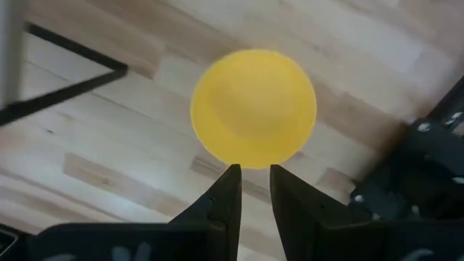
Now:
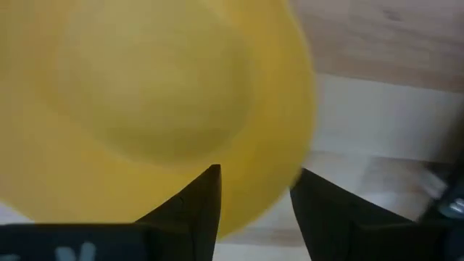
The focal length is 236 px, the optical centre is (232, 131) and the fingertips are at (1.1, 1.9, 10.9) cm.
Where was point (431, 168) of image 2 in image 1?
[352, 181]
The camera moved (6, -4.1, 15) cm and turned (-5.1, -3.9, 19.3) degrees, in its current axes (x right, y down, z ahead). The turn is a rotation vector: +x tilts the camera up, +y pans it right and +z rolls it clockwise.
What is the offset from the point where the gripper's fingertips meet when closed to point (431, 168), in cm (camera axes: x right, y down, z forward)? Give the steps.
Match in image 1: (352, 181)
Lens distortion: small
With the camera's turn undone = (352, 181) rotated by (5.1, 3.9, -19.3) degrees = (378, 115)
Parallax in x = 378 - 431 = -53 px
Pixels from centre = 378 - 232 = 146 px
Depth = (focal length * move right - pixels from centre * move ahead) / parallax = (236 * 6 - 146 * 15) / (-53) = (1416 - 2190) / (-53) = -774 / (-53) = 14.6 cm
Right of the camera: about 12.5 cm
Down from the camera: about 2.3 cm
Offset = (right, down, depth) - fingertips = (12.5, 2.3, 14.6) - (1.1, 1.9, 10.9) = (11.4, 0.4, 3.7) cm
Between the fingers? no
